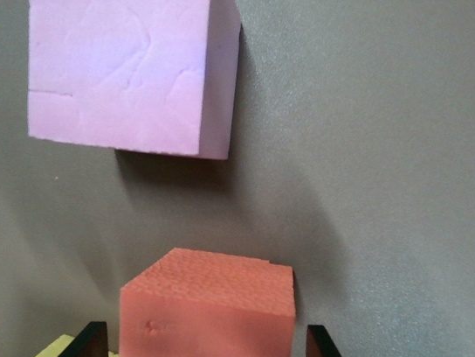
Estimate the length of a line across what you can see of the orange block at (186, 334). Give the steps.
Real size ≈ 5.8 cm
Endpoints: (120, 334), (292, 334)
Apparent size = 292 - 120 = 172 px
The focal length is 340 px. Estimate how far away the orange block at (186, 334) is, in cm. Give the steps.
Depth = focal length · real size / apparent size = 340 · 5.8 / 172 = 11.5 cm
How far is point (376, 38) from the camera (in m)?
0.145
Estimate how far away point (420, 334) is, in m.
0.159
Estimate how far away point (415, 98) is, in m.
0.146
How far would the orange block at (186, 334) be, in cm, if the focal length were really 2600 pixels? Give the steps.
Depth = focal length · real size / apparent size = 2600 · 5.8 / 172 = 87.7 cm
